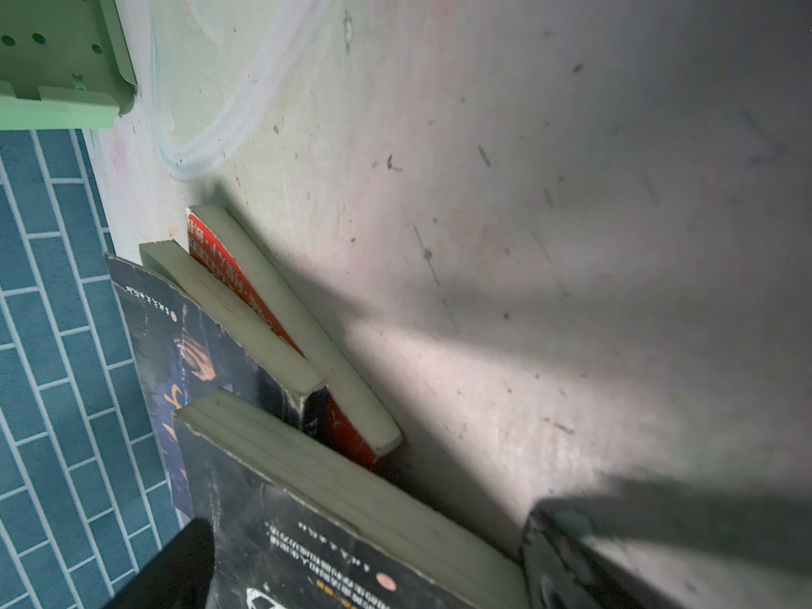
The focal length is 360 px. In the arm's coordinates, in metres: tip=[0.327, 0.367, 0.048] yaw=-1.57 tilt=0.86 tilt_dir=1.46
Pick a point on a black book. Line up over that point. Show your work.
Black book: at (337, 556)
Going straight down, the gripper lands at: (359, 530)
Offset right in the picture ≈ -0.001 m
Offset up in the picture ≈ -0.005 m
Picture right, in the arm's axes = (cos(yaw), sin(yaw)) = (cos(-1.57), sin(-1.57)) = (0.001, -1.000)
Picture up, in the arm's axes = (-sin(yaw), cos(yaw)) = (1.000, 0.001)
Move = offset right * picture right + offset up * picture up = -0.001 * (0.001, -1.000) + (-0.005) * (1.000, 0.001) = (-0.005, 0.001) m
Goal = tip + move = (0.327, 0.367) + (-0.005, 0.001) = (0.322, 0.368) m
Distance to move = sqrt((-0.005)^2 + 0.001^2) = 0.005 m
Lined up to begin with (within 0.02 m)? 0.005 < 0.02, so yes
